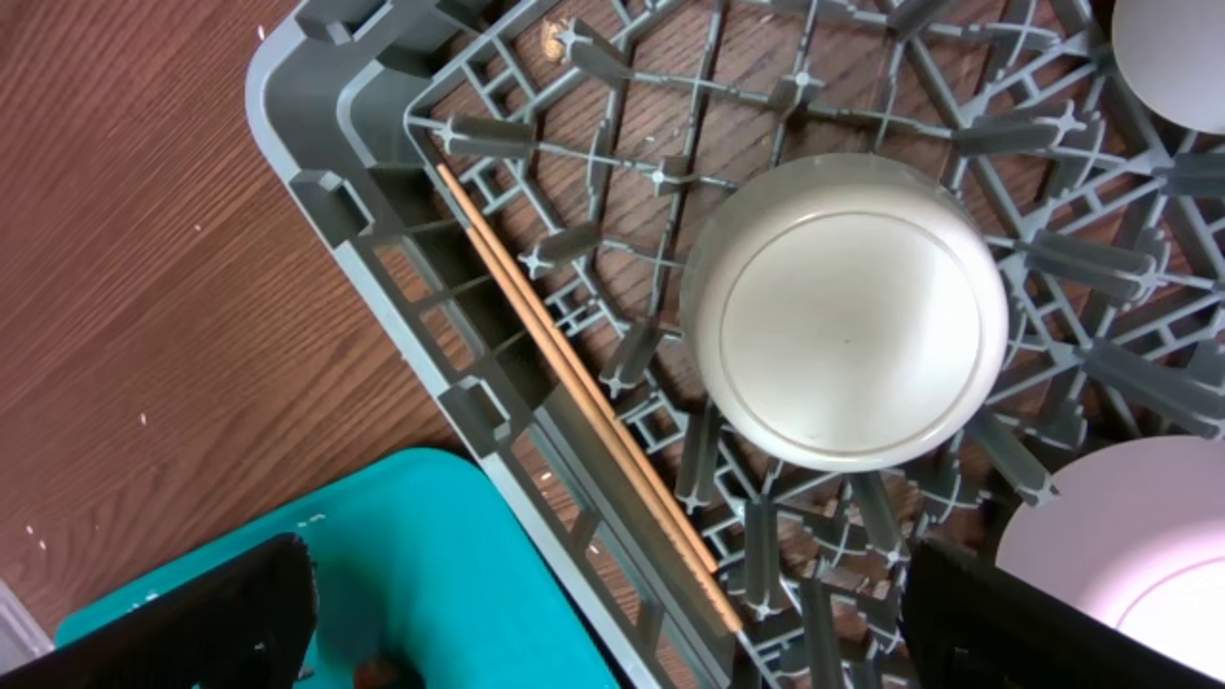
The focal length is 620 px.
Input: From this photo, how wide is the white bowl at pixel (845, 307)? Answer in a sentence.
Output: The width of the white bowl at pixel (845, 307) is 9.6 centimeters.
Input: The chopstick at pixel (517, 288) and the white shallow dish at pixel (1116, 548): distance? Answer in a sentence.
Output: The actual distance between the chopstick at pixel (517, 288) and the white shallow dish at pixel (1116, 548) is close to 25.4 centimeters.
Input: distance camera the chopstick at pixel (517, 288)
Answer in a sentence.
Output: From where the picture was taken, the chopstick at pixel (517, 288) is about 30.2 centimeters away.
